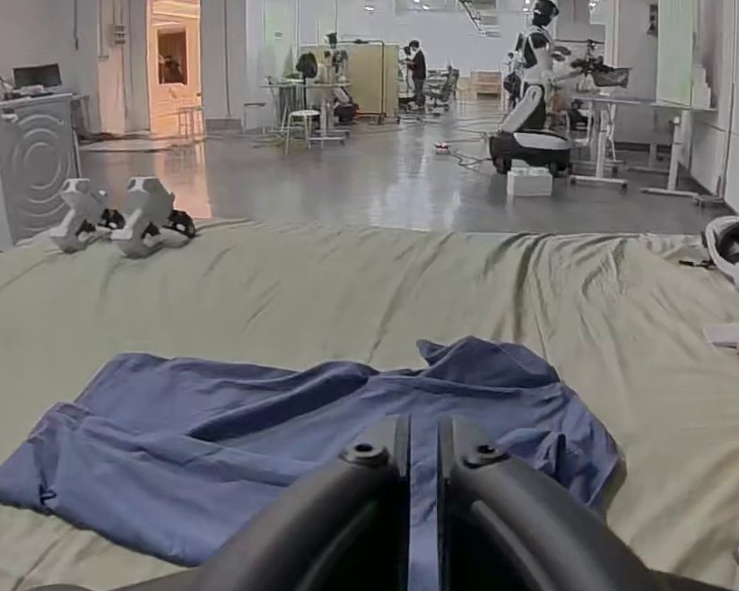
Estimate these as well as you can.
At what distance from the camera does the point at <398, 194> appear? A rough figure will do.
About 148 inches.
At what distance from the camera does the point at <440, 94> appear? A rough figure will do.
About 261 inches.
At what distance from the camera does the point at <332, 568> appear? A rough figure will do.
About 3 inches.
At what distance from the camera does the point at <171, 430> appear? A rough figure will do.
About 22 inches.
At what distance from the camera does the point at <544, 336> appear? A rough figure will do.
About 29 inches.
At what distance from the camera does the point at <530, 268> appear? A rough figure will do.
About 39 inches.
